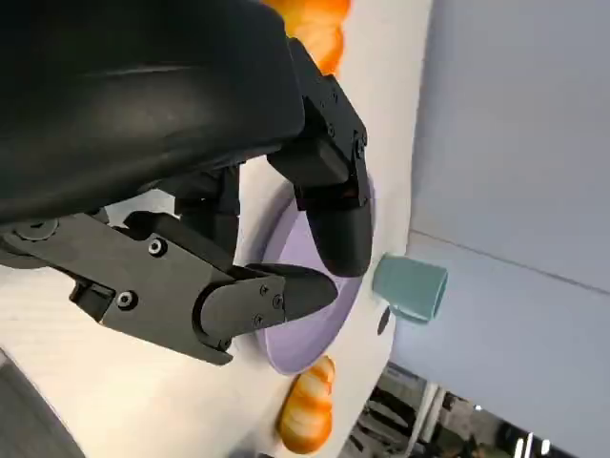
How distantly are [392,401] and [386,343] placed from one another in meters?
2.927

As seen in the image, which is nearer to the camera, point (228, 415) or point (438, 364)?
point (228, 415)

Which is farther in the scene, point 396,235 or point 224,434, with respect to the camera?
point 396,235

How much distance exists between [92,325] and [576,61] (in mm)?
524

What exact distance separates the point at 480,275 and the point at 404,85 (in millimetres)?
352

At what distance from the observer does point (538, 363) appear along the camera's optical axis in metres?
0.650

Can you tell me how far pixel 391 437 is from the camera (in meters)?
3.168

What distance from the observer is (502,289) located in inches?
24.49

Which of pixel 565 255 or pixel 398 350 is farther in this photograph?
pixel 398 350

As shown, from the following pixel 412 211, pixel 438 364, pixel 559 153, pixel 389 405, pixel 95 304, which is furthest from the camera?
pixel 389 405

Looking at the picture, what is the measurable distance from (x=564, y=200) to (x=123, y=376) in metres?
0.543

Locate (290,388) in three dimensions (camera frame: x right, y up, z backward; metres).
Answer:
(-0.023, -0.181, -0.427)

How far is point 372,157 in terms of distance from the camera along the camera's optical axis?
44.2 centimetres

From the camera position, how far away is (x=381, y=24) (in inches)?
14.49

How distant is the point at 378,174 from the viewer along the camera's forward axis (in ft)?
1.558

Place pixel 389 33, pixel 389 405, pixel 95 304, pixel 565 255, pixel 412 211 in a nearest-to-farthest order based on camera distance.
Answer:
pixel 95 304 → pixel 389 33 → pixel 565 255 → pixel 412 211 → pixel 389 405

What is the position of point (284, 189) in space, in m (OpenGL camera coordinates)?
(-0.021, 0.033, -0.304)

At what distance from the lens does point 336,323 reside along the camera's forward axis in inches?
16.41

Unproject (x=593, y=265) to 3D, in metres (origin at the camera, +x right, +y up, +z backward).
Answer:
(0.393, -0.049, -0.515)

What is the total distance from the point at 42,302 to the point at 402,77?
16.93 inches

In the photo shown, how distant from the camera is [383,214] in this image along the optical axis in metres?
0.533

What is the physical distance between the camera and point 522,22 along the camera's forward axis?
0.427 m

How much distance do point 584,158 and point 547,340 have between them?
31.9cm
